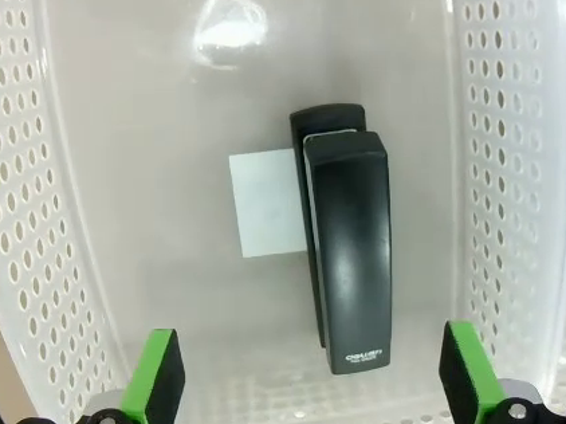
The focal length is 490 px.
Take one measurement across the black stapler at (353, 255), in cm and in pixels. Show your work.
Real size ~ 11.8 cm
Opposite edges: (333, 105), (369, 369)
Size in pixels = sqrt((369 - 333)**2 + (369 - 105)**2) = 266 px
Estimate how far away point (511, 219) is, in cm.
19.3
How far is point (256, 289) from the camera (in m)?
0.236
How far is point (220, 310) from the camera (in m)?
0.237
